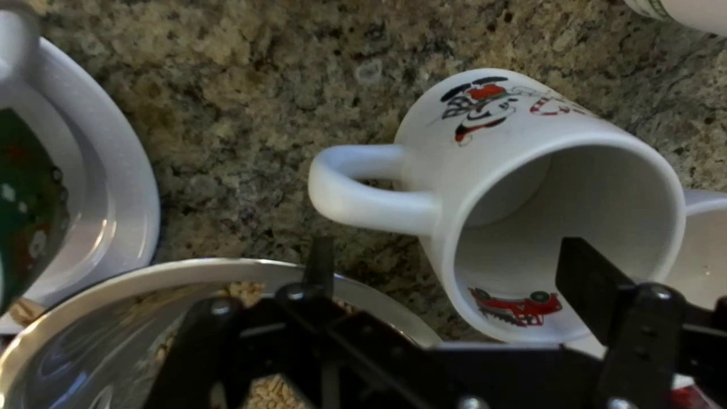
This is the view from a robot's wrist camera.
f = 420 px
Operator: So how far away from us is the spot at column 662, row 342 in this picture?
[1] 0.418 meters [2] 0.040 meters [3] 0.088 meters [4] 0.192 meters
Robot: 3
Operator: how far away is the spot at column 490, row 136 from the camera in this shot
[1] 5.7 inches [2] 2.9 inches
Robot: 1
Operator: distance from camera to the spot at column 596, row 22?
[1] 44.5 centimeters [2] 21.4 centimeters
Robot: 2
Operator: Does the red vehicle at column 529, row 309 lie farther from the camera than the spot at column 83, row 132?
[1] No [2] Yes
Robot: 1
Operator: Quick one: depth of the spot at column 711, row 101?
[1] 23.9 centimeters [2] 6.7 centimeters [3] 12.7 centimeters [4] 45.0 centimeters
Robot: 1
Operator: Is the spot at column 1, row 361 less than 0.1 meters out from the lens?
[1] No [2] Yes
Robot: 1
